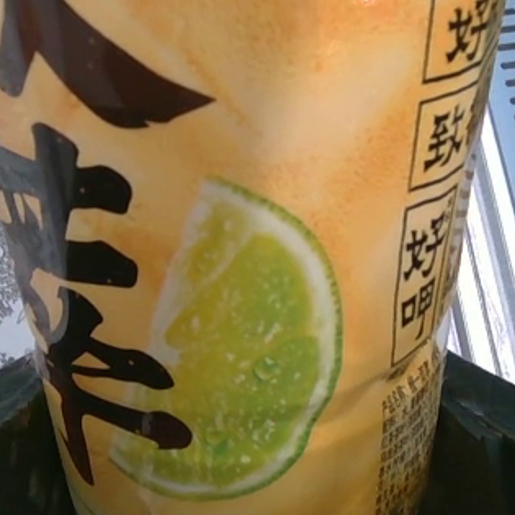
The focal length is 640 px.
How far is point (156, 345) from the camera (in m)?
0.07
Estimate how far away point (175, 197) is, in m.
0.06
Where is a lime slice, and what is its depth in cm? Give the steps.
Location: (246, 322)
Opposite edges: (156, 325), (334, 384)
Span in pixels = √((334 - 156)² + (384 - 325)²) = 188 px
True span ≈ 2.0 cm
Depth = focal length × true span / span in pixels = 640 × 2.0 / 188 = 6.8 cm
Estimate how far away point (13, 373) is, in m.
0.10
